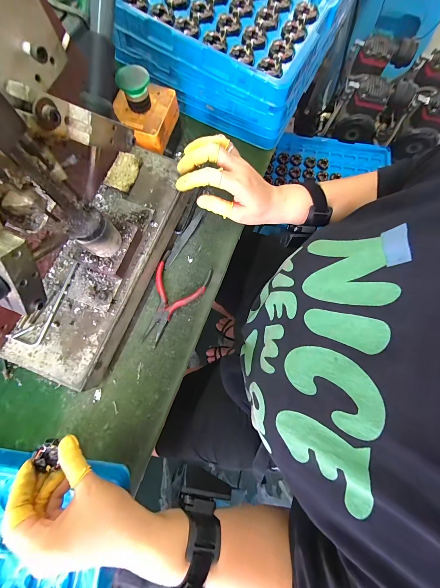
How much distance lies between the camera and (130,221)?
289 millimetres

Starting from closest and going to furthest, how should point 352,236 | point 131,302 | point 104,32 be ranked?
point 104,32 < point 352,236 < point 131,302

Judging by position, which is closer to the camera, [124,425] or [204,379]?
[124,425]

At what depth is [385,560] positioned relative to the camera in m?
0.146

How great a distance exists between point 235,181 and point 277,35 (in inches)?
8.27

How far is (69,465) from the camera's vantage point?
0.776 feet

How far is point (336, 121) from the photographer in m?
0.752

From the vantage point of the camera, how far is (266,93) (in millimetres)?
302

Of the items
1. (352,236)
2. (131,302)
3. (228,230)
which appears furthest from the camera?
(228,230)

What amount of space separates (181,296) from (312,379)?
0.633 feet

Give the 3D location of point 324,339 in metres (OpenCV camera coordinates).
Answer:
(0.092, 0.040, 0.217)

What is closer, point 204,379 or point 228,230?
point 228,230

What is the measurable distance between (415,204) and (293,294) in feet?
0.404

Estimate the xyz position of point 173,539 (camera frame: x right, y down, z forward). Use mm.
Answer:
(-45, 236, 238)

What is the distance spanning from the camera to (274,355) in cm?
25.5

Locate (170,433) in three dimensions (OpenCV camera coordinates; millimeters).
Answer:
(-97, 275, 487)

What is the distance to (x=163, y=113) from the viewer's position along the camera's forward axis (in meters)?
0.317

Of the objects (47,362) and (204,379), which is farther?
(204,379)

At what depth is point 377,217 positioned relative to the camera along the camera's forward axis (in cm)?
22.4

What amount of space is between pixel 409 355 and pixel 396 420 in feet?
0.139

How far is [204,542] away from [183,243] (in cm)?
33.1

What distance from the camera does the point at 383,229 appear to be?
20.9 cm

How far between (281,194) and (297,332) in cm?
20.0
